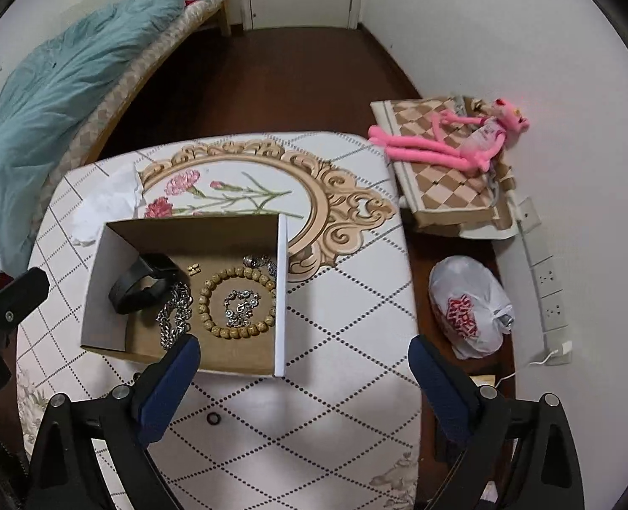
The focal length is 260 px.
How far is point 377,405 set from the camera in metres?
0.203

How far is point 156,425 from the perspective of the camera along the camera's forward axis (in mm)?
58

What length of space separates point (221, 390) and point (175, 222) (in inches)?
6.03

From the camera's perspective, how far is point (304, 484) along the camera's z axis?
16.8cm

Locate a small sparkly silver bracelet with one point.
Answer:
(240, 305)

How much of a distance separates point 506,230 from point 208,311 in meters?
0.716

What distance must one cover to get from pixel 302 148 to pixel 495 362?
79.3 cm

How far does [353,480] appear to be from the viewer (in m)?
0.171

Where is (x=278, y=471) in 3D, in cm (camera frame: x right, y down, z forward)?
(-3.0, 19.5, 17.3)

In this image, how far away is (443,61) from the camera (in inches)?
28.87

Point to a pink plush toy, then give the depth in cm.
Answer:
(457, 141), 66.0 cm

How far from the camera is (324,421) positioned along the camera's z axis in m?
0.196

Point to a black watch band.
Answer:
(141, 287)

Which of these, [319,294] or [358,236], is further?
[358,236]

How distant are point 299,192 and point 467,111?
28.51 inches

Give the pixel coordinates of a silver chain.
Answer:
[172, 314]

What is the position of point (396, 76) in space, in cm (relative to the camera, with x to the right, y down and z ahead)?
(47.7, -101.2, 116.0)

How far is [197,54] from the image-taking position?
126.7 cm

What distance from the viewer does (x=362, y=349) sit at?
0.734 feet

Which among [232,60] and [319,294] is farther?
[232,60]

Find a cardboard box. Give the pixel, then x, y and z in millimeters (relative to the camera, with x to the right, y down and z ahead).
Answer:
(280, 297), at (-21, 28, 167)

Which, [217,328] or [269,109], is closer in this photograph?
[217,328]
